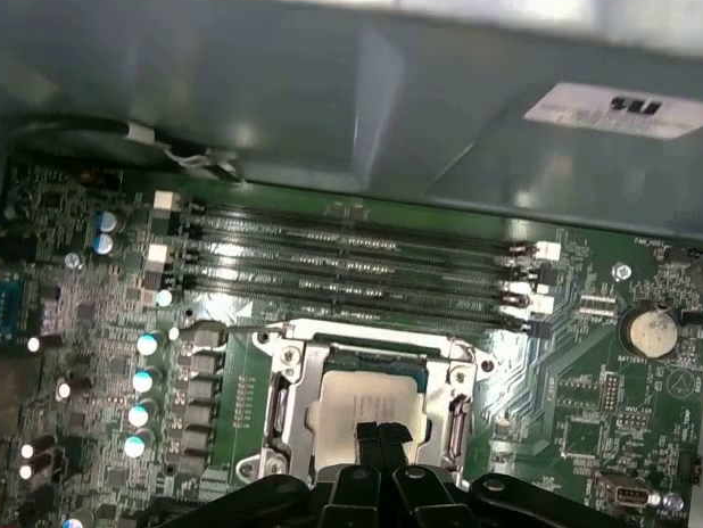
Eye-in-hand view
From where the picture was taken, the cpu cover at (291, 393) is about 0.179 meters away.
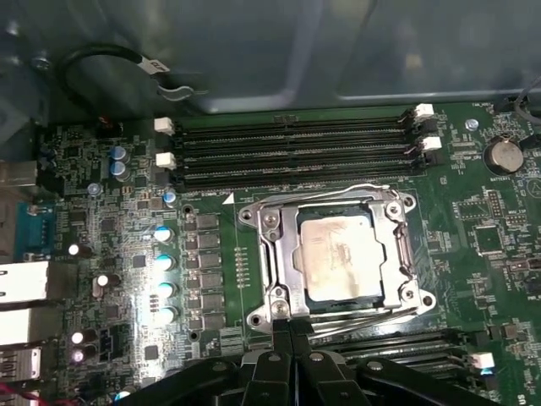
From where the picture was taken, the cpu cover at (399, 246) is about 0.183 meters away.
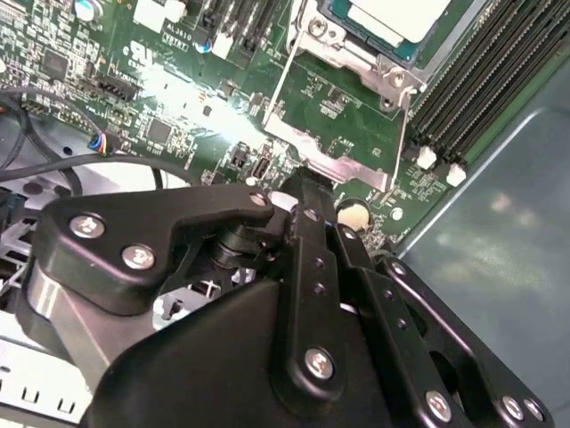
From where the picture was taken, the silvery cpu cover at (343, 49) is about 0.166 meters away.
